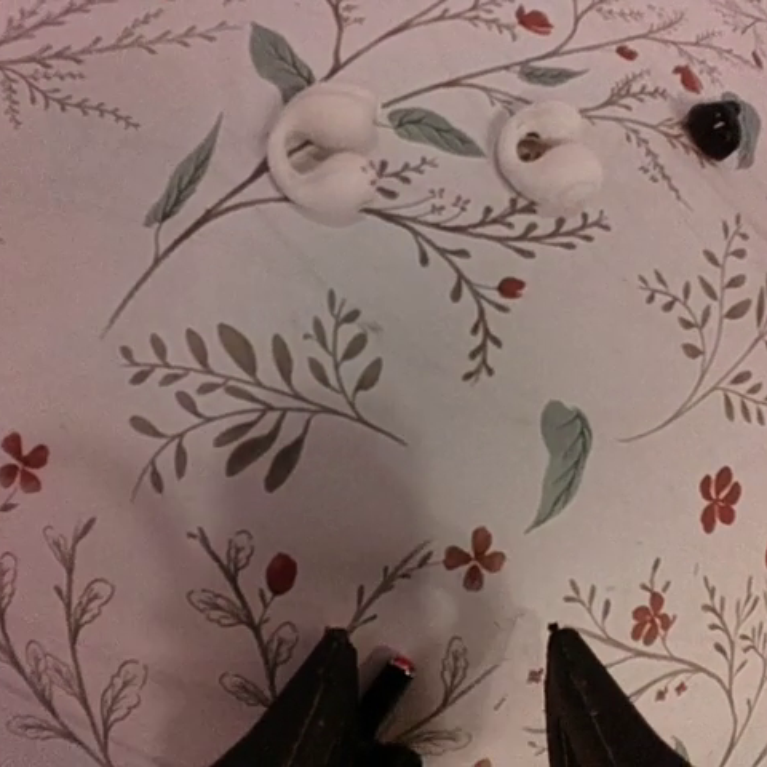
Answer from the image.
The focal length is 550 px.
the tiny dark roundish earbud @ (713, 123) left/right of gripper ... right
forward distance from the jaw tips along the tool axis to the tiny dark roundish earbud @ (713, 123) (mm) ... 90
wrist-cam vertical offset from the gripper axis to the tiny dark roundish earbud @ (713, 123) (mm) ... up: 95
